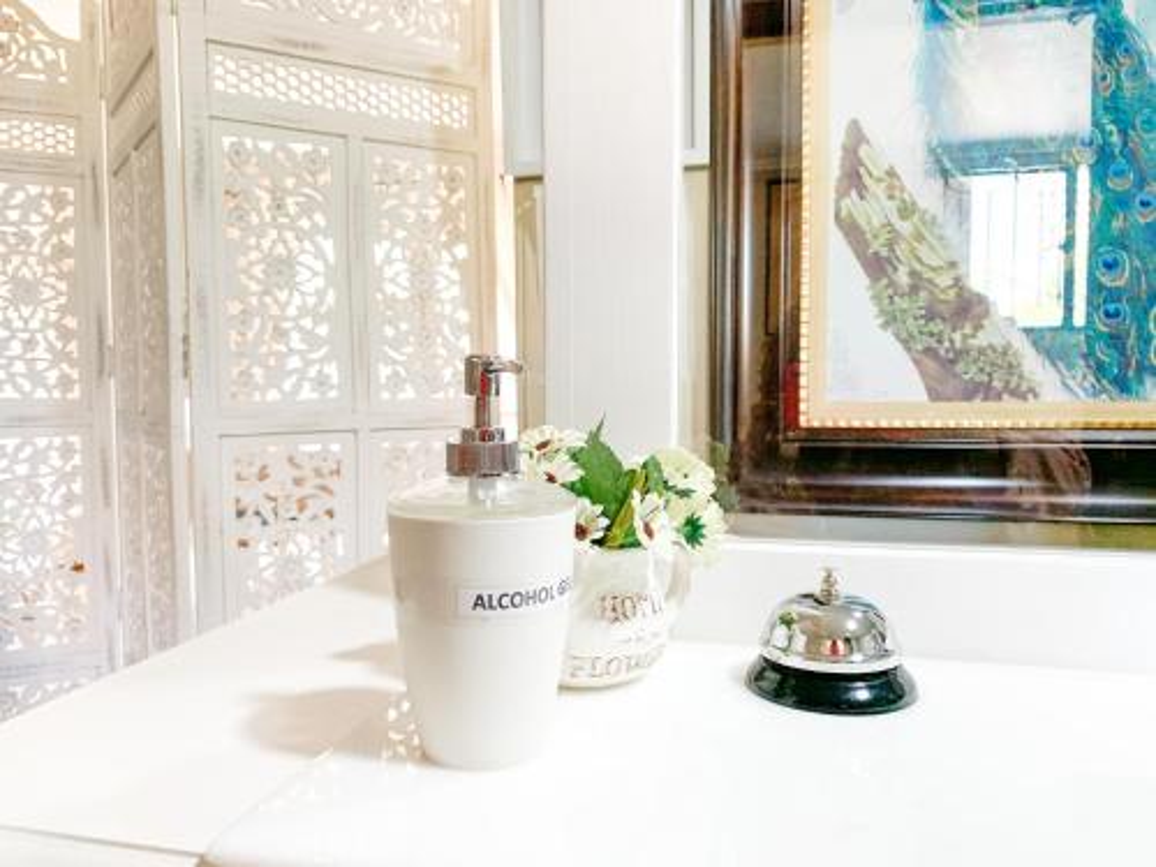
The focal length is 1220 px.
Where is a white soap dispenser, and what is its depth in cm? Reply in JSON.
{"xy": [482, 593], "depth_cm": 51.7}
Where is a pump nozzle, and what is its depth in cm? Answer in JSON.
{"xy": [486, 421], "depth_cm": 57.1}
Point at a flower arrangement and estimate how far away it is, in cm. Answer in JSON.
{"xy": [630, 493], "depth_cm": 63.8}
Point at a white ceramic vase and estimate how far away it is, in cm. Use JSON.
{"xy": [620, 613], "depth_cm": 62.4}
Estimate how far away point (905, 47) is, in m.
0.706
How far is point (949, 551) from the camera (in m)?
0.704
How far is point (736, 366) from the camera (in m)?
0.742
